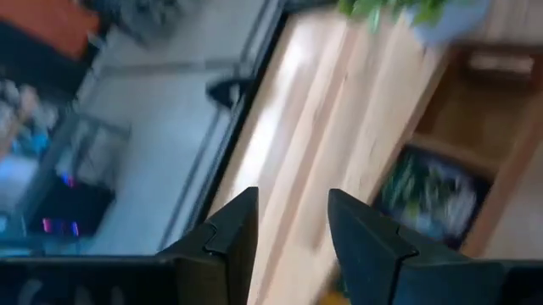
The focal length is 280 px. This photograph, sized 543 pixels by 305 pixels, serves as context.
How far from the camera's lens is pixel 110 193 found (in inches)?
98.56

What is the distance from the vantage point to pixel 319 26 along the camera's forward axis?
0.400 meters

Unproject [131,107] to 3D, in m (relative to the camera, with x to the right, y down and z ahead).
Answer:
(-1.573, -0.533, 3.038)

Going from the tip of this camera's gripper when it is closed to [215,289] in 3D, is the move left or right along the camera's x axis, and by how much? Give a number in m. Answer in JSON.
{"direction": "left", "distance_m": 0.020}

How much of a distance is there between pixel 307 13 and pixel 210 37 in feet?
7.868

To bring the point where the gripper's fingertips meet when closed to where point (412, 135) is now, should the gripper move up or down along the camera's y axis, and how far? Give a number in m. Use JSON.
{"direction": "up", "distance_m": 0.035}

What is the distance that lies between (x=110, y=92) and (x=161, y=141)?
1.819 metres

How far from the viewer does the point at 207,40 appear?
259.5 centimetres

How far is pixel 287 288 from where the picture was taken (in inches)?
11.30

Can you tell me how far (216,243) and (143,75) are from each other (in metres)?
3.571

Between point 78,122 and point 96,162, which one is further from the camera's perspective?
point 96,162

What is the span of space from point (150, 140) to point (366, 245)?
270.1 cm

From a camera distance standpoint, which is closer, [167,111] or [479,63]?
[479,63]

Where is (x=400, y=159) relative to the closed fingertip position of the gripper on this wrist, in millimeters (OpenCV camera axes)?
(89, -15, 105)

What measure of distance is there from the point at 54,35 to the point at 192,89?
2.543 m

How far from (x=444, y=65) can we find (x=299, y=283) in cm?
24.2

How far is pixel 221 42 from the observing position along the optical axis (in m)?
2.423

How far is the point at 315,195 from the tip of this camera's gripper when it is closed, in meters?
0.202

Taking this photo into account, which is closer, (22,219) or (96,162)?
(22,219)

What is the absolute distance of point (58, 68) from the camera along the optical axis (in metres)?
3.529

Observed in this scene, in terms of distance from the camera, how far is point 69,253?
260.2 centimetres

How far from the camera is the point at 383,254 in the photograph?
2.61 inches

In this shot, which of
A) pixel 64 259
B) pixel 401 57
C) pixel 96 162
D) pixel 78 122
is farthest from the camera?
pixel 96 162

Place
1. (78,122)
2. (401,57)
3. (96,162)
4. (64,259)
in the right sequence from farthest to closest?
(96,162) → (78,122) → (401,57) → (64,259)

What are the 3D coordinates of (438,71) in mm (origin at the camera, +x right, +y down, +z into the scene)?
(137, -69, 226)

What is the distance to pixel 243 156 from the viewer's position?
1.303 feet

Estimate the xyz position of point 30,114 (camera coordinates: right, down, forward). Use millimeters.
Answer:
(-2407, -399, 2688)
